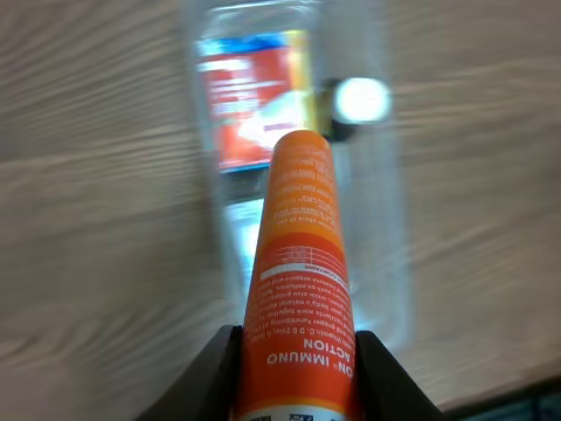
**Question:** What's the camera depth reading for pixel (303, 349)?
**Answer:** approximately 7.5 cm

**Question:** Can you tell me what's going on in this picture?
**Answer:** A black gripper is at an orange tube with printed text, above a blurry pale bin holding a few items on a wood-grain surface.

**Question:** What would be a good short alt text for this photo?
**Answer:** An orange tube at a gripper, with a bin of items behind it.

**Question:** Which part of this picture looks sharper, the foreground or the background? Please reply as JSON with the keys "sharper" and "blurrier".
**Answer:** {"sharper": "foreground", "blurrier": "background"}

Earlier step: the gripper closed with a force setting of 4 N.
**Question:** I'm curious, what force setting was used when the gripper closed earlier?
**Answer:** The gripper closed with a force setting of 4 N.

**Question:** Which of these is closer to the viewer: pixel (28, 149) or the orange tube at (297, 235)?
**Answer:** the orange tube at (297, 235)

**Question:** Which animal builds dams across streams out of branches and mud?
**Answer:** The beaver

